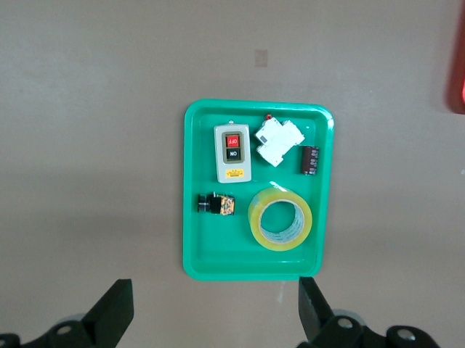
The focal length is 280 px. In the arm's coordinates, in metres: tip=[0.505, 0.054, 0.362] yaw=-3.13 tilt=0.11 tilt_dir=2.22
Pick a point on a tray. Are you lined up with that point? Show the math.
Tray: pixel (221, 250)
Going straight down, the gripper lands at: (216, 176)
Offset right in the image ≈ 0.006 m
Offset up in the image ≈ -0.146 m
Image right, in the arm's axes = (cos(yaw), sin(yaw)) = (cos(-3.13), sin(-3.13)) = (-1.000, -0.012)
Image up, in the arm's axes = (-sin(yaw), cos(yaw)) = (0.012, -1.000)
Move = offset right × image right + offset up × image up = 0.006 × (-1.000, -0.012) + (-0.146) × (0.012, -1.000) = (-0.008, 0.146) m
New position = tip + move = (0.505, 0.054) + (-0.008, 0.146) = (0.497, 0.200) m
Distance to move = √((-0.008)² + 0.146²) = 0.146 m
Lined up (within 0.02 m)? 0.146 ≥ 0.02, so no
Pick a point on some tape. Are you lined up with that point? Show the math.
Tape: pixel (283, 241)
Going straight down, the gripper lands at: (216, 176)
Offset right in the image ≈ 0.120 m
Offset up in the image ≈ -0.116 m
Image right, in the arm's axes = (cos(yaw), sin(yaw)) = (cos(-3.13), sin(-3.13)) = (-1.000, -0.012)
Image up, in the arm's axes = (-sin(yaw), cos(yaw)) = (0.012, -1.000)
Move = offset right × image right + offset up × image up = 0.120 × (-1.000, -0.012) + (-0.116) × (0.012, -1.000) = (-0.121, 0.115) m
New position = tip + move = (0.505, 0.054) + (-0.121, 0.115) = (0.384, 0.169) m
Distance to move = √((-0.121)² + 0.115²) = 0.167 m
Lined up (within 0.02 m)? 0.167 ≥ 0.02, so no
